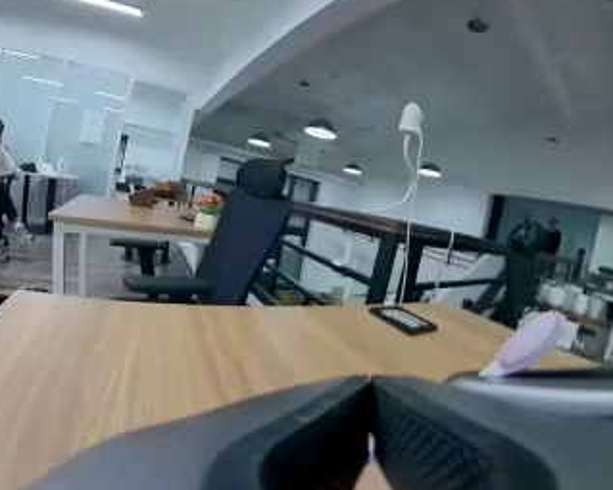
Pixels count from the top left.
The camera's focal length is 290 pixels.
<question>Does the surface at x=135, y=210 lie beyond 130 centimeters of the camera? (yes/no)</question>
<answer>Yes.</answer>
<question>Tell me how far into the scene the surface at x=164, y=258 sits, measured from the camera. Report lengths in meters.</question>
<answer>3.103 meters.</answer>
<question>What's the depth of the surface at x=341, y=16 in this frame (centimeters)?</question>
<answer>138.8 centimeters.</answer>
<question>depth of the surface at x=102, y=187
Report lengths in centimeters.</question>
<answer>377.6 centimeters.</answer>
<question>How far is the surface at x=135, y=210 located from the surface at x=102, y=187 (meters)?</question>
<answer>2.897 meters.</answer>
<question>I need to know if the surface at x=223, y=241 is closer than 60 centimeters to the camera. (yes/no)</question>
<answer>No.</answer>
